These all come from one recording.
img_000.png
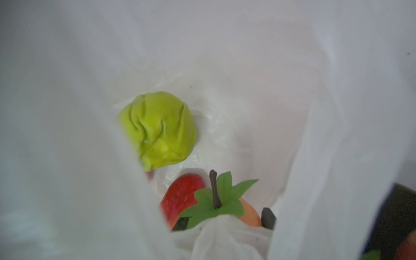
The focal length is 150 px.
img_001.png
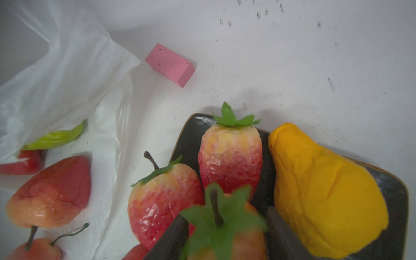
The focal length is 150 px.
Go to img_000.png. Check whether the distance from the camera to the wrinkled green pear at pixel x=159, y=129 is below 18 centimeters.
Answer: Yep
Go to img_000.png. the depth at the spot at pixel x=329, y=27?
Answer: 14.9 centimeters
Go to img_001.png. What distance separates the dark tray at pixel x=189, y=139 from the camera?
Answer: 15.8 centimeters
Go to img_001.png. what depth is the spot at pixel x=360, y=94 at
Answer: 15.7 centimeters
